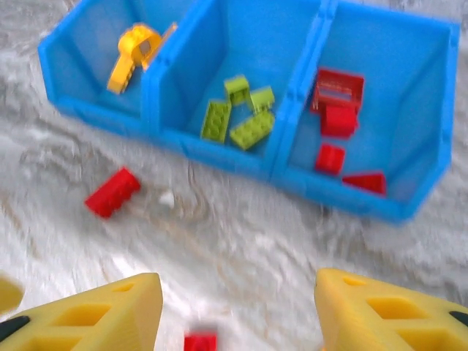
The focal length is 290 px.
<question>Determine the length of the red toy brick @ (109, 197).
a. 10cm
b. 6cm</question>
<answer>b. 6cm</answer>
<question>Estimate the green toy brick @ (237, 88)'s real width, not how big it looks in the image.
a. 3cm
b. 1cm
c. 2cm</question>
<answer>a. 3cm</answer>
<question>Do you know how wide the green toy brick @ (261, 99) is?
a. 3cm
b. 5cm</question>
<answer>a. 3cm</answer>
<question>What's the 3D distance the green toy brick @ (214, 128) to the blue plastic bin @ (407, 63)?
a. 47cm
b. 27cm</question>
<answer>b. 27cm</answer>
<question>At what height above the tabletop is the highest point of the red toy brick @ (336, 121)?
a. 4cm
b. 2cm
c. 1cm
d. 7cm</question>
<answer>a. 4cm</answer>
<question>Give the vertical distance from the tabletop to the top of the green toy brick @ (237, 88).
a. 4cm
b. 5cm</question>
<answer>a. 4cm</answer>
